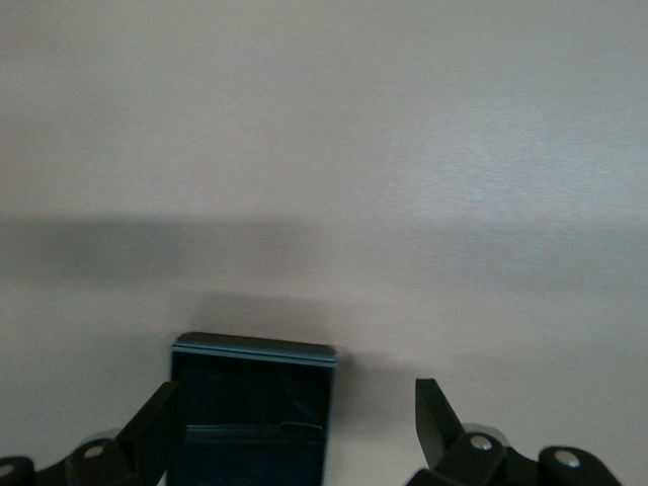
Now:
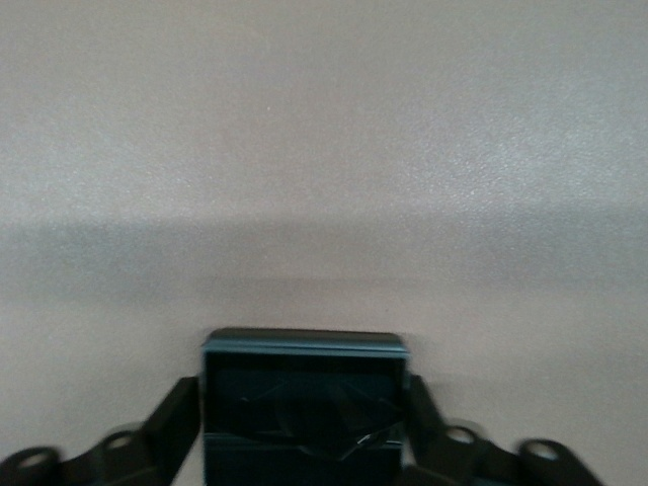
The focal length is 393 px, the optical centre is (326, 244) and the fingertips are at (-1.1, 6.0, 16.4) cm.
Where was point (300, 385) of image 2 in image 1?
[249, 380]
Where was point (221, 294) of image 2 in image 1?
[192, 296]
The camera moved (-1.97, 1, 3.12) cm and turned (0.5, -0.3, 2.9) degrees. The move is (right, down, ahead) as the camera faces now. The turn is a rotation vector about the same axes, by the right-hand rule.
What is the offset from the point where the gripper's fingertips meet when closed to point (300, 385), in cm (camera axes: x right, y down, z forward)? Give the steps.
In image 1: (249, 380)
Lens distortion: small
Corrected for the turn = (249, 380) rotated by (-0.5, 0.3, -2.9) degrees = (258, 387)
Disparity in x = 258 - 300 = -42 px
Pixels from centre = 258 - 326 = -68 px
Depth = (focal length · move right - pixels from centre · move ahead) / disparity = (393 · (-1.97) - (-68) · 3.12) / (-42) = (-774.21 - (-212.16)) / (-42) = -562.05 / (-42) = 13.4 cm
Right of the camera = (x - centre x) · depth / focal length = (300 - 326) · 13.4 / 393 = -0.9 cm
Down from the camera = (y - centre y) · depth / focal length = (385 - 244) · 13.4 / 393 = 4.8 cm
From the fingertips = (right, down, depth) - fingertips = (-0.9, 4.8, 13.4) - (-1.1, 6.0, 16.4) = (0.2, -1.2, -3.0) cm
Is that point where the fingertips would close? maybe
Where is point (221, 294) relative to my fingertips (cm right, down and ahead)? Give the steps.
In image 1: (192, 296)
Lens distortion: small
Corrected for the turn = (192, 296) rotated by (-0.5, 0.3, -2.9) degrees = (197, 306)
Disparity in x = 197 - 221 = -24 px
Pixels from centre = 197 - 326 = -129 px
Depth = (focal length · move right - pixels from centre · move ahead) / disparity = (393 · (-1.97) - (-129) · 3.12) / (-24) = (-774.21 - (-402.48)) / (-24) = -371.73 / (-24) = 15.5 cm
Right of the camera = (x - centre x) · depth / focal length = (221 - 326) · 15.5 / 393 = -4.1 cm
Down from the camera = (y - centre y) · depth / focal length = (294 - 244) · 15.5 / 393 = 2.0 cm
From the fingertips = (right, down, depth) - fingertips = (-4.1, 2.0, 15.5) - (-1.1, 6.0, 16.4) = (-3.0, -4.0, -0.9) cm
Is that point where the fingertips would close? no
